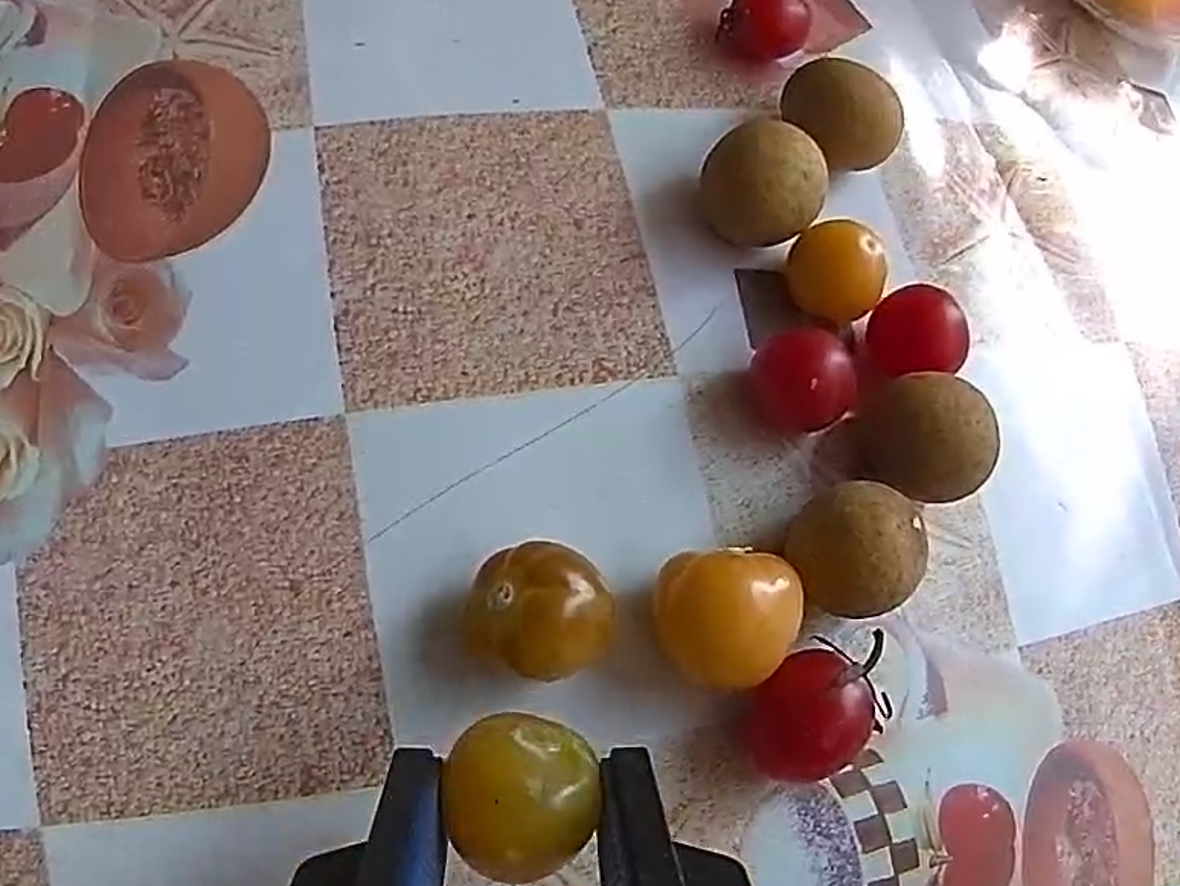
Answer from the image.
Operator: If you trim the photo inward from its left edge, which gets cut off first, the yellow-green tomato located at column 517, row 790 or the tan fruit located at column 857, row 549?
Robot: The yellow-green tomato
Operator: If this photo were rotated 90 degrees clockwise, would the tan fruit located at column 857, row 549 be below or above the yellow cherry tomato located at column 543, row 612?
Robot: Below
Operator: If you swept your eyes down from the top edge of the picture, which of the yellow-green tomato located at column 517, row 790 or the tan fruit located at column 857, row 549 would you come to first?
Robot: The tan fruit
